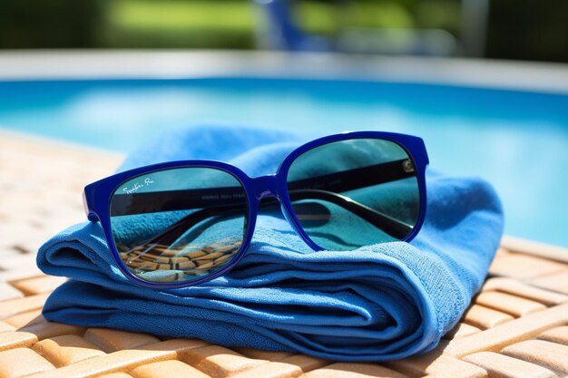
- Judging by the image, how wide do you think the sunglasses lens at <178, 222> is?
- 5.7 centimeters
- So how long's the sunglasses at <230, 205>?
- 13.7 centimeters
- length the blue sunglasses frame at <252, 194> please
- 14.2 centimeters
